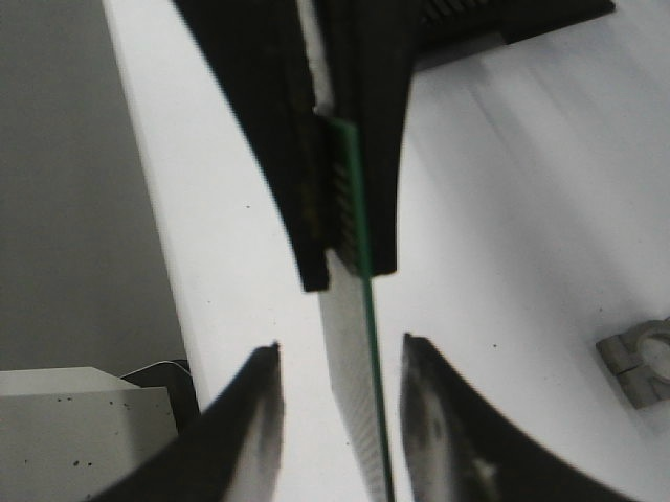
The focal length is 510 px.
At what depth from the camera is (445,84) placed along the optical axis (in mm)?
380

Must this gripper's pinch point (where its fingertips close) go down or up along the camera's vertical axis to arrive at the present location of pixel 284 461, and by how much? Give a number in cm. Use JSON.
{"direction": "down", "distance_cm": 8.4}

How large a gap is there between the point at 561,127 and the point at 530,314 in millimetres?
141

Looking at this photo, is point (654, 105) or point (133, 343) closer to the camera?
point (654, 105)

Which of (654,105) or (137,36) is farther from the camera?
(137,36)

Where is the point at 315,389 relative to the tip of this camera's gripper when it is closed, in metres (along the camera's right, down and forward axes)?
(-0.012, 0.051, 0.170)

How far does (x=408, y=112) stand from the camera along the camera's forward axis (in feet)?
1.215

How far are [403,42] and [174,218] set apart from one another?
0.289 metres

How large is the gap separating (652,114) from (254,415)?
1.239 feet

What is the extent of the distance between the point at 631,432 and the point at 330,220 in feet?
0.838

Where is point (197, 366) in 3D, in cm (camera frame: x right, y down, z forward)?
(-7.7, 7.3, 29.5)

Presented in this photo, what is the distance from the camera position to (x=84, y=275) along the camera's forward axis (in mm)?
1165

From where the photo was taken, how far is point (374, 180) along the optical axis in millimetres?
84

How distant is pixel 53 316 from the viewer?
1122mm

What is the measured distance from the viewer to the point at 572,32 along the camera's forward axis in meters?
0.396

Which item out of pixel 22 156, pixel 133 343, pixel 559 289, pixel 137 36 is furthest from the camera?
pixel 22 156

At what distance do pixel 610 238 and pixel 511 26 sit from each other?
17.5 centimetres

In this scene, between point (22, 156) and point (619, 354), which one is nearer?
point (619, 354)

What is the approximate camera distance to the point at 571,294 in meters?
0.303

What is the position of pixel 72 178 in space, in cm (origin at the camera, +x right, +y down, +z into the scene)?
(-63.9, -15.0, 128.1)

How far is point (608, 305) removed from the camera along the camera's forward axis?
0.299 meters

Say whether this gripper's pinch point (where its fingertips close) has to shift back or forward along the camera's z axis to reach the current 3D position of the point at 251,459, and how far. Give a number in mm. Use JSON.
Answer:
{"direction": "back", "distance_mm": 41}

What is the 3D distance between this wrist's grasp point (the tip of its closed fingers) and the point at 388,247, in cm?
4.1

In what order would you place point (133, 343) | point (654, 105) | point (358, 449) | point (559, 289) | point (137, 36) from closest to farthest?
point (358, 449)
point (559, 289)
point (654, 105)
point (137, 36)
point (133, 343)

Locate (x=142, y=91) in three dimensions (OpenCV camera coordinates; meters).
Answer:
(-0.143, -0.112, 0.392)

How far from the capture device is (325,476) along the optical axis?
0.266 m
